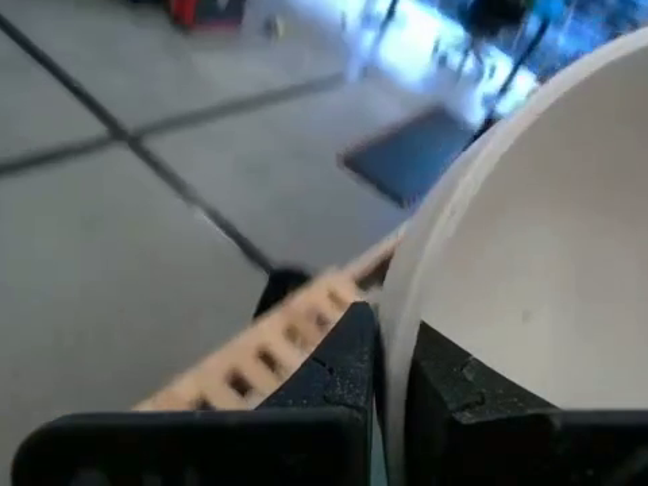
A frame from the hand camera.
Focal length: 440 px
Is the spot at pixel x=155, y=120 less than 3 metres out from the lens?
yes
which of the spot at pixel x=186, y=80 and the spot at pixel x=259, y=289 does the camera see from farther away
spot at pixel x=186, y=80
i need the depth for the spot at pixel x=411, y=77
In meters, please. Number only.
3.62
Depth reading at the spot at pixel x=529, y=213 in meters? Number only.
0.12
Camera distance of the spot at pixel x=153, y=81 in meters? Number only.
2.28
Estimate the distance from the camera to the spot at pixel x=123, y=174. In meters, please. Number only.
1.76
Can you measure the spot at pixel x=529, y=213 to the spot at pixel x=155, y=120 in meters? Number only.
2.19
